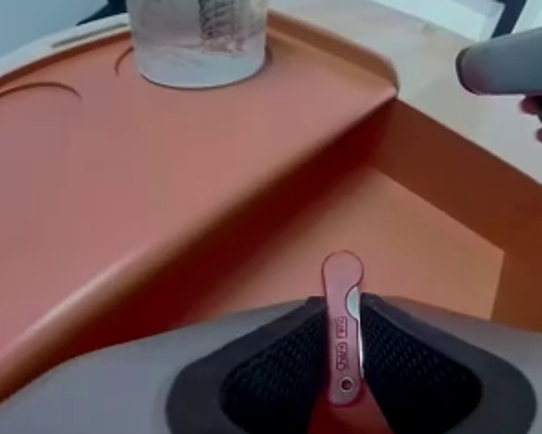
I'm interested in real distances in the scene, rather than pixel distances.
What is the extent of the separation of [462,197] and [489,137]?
0.166 metres

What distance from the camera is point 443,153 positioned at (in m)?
0.131

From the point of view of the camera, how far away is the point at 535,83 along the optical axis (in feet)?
0.219

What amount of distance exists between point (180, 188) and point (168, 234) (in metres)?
0.016

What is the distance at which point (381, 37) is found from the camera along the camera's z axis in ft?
1.258

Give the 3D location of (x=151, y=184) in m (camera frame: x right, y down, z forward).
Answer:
(-0.037, -0.009, 0.086)

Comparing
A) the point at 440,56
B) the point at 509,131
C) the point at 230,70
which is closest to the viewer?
the point at 230,70

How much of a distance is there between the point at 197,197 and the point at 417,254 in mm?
121

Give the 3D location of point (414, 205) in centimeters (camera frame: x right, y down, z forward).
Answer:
(8.9, -0.5, 15.9)

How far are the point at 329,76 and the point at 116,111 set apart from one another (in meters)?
0.102

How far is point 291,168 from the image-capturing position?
9.5 cm

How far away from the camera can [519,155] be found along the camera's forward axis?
21.5cm

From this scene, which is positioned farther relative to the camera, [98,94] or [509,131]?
[509,131]

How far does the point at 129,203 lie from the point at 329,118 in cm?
8.1

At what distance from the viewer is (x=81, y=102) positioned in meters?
0.107

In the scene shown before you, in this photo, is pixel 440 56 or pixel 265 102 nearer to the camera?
pixel 265 102

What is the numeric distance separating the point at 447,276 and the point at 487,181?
0.193 ft

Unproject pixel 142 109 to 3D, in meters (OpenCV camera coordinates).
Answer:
(-0.054, -0.041, 0.106)

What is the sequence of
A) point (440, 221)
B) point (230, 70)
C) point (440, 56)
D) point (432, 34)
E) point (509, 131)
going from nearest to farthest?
point (230, 70), point (440, 221), point (509, 131), point (440, 56), point (432, 34)

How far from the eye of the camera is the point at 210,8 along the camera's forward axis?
0.281ft

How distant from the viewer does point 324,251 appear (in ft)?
0.471

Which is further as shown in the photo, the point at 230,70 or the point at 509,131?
the point at 509,131

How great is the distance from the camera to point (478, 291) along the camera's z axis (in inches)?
5.14
